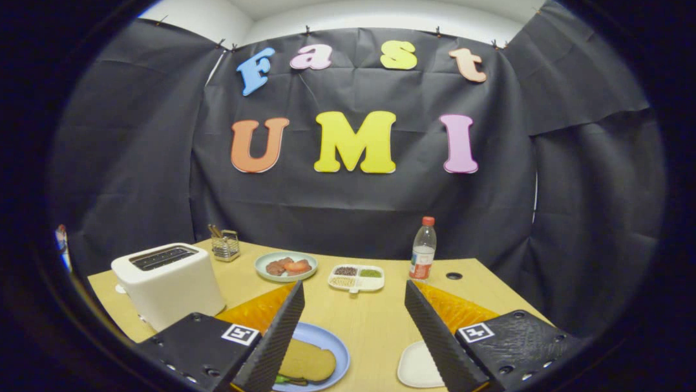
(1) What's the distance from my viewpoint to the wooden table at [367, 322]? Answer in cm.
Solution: Roughly 35.4 centimetres from the viewpoint.
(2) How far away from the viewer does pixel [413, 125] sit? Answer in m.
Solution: 0.851 metres or so.
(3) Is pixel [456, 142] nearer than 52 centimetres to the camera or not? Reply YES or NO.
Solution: NO
